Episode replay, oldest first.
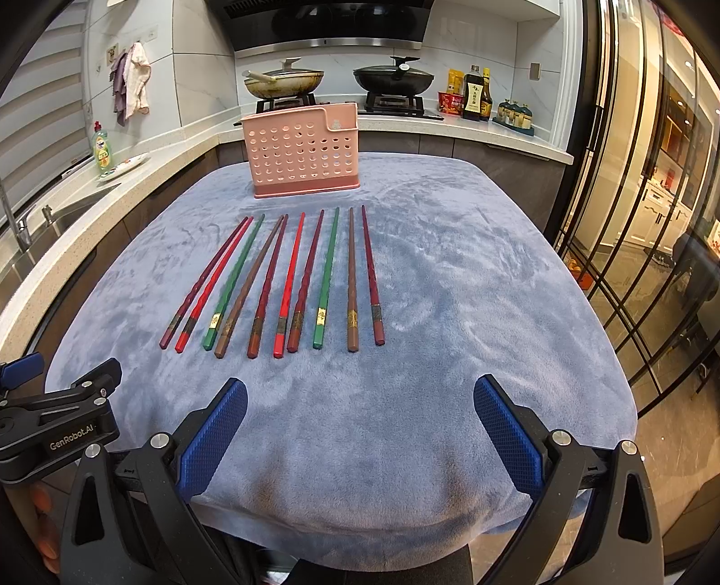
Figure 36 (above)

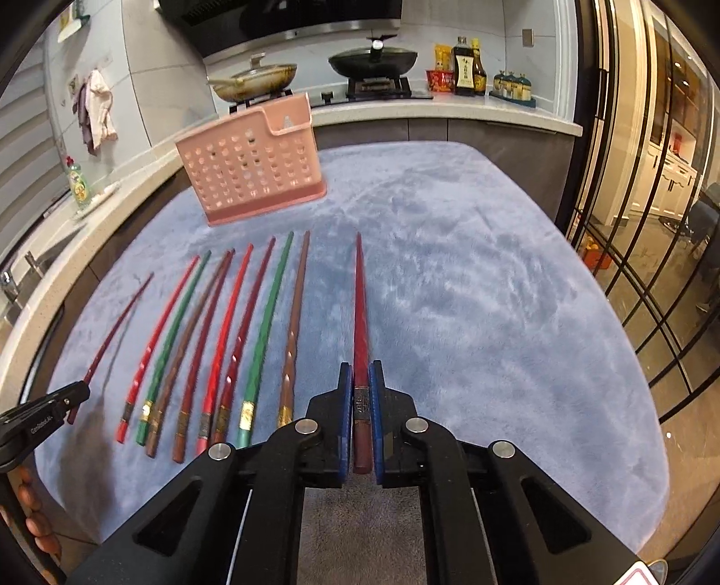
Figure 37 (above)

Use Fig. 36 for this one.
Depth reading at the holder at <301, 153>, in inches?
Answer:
15.8 in
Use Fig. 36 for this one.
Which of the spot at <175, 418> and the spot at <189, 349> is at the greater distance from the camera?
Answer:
The spot at <189, 349>
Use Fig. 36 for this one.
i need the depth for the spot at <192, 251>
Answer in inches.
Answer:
13.2 in
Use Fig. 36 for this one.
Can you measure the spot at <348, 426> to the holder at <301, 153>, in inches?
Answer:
15.6 in
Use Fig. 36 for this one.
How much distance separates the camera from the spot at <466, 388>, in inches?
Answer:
7.5 in
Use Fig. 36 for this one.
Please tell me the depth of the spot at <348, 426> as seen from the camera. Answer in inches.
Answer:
6.8 in
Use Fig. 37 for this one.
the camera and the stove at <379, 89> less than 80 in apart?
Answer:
Yes
